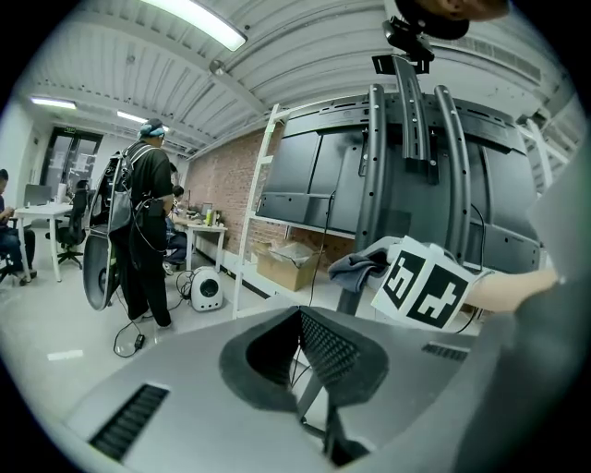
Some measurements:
Do you have the cardboard box in sight? Return a boolean.

true

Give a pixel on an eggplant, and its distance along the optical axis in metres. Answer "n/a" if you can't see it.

n/a

